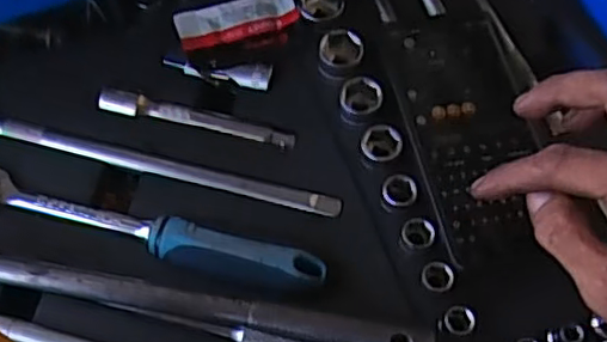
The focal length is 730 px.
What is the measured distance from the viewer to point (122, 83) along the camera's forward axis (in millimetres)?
466

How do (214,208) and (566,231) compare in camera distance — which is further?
(214,208)

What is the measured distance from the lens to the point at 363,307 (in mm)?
406

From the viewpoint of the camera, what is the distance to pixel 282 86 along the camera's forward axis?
1.533 feet

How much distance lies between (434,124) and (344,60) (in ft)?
0.235

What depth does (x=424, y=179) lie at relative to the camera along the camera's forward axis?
16.83 inches

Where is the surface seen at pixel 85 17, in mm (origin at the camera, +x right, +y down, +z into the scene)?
(-151, -106, 501)

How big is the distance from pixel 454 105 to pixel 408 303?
125 millimetres

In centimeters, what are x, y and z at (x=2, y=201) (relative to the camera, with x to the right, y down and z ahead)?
(-17.7, 1.8, 41.9)

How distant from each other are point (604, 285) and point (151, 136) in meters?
0.267

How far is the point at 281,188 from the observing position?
1.437 feet

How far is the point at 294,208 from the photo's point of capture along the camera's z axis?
430mm

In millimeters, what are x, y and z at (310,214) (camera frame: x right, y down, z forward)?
(4, 26, 429)

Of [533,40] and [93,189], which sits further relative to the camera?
[533,40]

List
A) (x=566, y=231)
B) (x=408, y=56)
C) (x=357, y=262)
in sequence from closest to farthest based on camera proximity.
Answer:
(x=566, y=231), (x=357, y=262), (x=408, y=56)

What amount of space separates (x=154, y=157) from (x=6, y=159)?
0.293ft

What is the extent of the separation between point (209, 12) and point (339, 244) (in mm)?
182

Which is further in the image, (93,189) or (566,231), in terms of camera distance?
(93,189)

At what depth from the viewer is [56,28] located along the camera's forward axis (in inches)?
19.64

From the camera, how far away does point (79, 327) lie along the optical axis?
397mm

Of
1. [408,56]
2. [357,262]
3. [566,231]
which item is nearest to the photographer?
[566,231]

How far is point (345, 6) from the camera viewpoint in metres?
0.491

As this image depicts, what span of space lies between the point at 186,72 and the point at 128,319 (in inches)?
6.50
